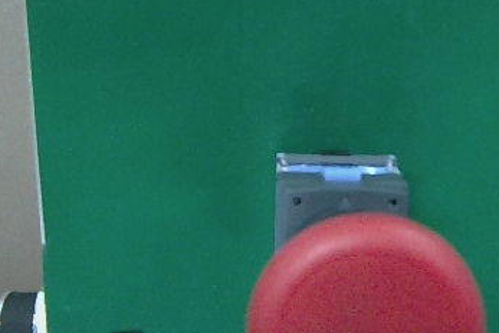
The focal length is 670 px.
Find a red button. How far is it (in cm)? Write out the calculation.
Pixel: (365, 330)
Edges: (248, 329), (483, 329)
Size in the image = 483 − 248 = 235 px
True size ≈ 5.0 cm
Distance from the camera = focal length × true size ÷ size in the image = 670 × 5.0 ÷ 235 = 14.3 cm
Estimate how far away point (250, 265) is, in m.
0.177
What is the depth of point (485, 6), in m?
0.170
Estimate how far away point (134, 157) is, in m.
0.172
